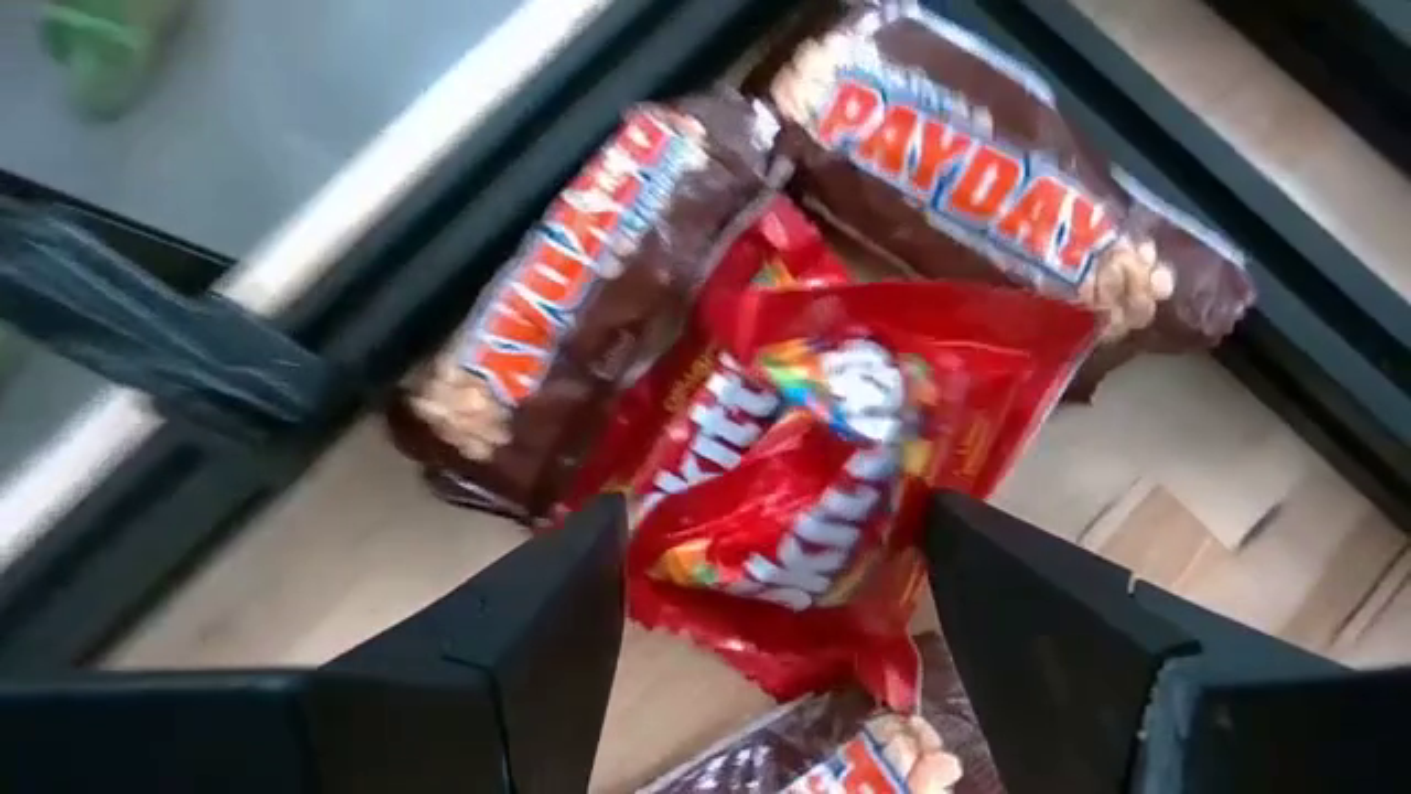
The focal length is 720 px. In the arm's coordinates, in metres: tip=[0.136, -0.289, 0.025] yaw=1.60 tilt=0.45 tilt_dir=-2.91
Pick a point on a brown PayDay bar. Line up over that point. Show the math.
Brown PayDay bar: pixel (953, 173)
Going straight down, the gripper lands at: (788, 517)
Offset right in the image ≈ 0.029 m
Offset up in the image ≈ 0.058 m
Image right, in the arm's axes = (cos(yaw), sin(yaw)) = (cos(1.60), sin(1.60)) = (-0.029, 1.000)
Image up, in the arm's axes = (-sin(yaw), cos(yaw)) = (-1.000, -0.029)
Move = offset right * image right + offset up * image up = 0.029 * (-0.029, 1.000) + 0.058 * (-1.000, -0.029) = (-0.059, 0.027) m
Target = tip + move = (0.136, -0.289) + (-0.059, 0.027) = (0.077, -0.262) m
Length of the move = sqrt((-0.059)^2 + 0.027^2) = 0.065 m
Lined up already (within 0.02 m)? 0.065 >= 0.02, so no
